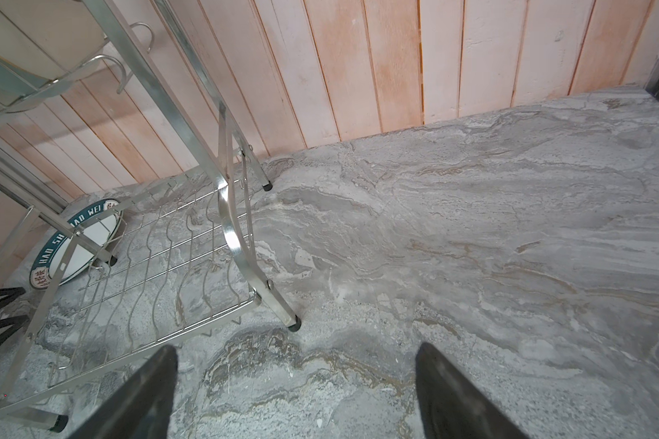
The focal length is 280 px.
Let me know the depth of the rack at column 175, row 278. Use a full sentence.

The camera's distance to the rack at column 175, row 278 comes out to 44.1 centimetres.

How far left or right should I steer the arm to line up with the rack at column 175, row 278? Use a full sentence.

The left-right offset of the rack at column 175, row 278 with respect to the end effector is 19.4 centimetres to the left.

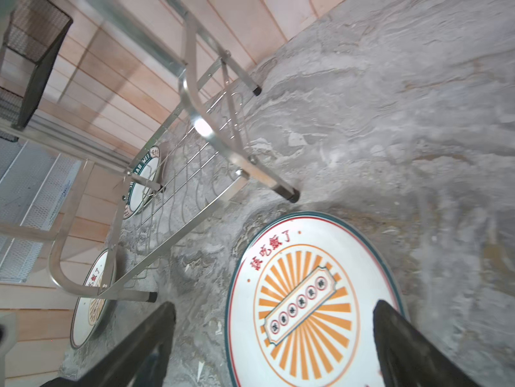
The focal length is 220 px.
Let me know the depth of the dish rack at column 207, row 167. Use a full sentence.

The camera's distance to the dish rack at column 207, row 167 comes out to 43.2 centimetres.

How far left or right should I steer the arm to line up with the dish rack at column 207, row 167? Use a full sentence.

The left-right offset of the dish rack at column 207, row 167 with respect to the end effector is 13.9 centimetres to the left.

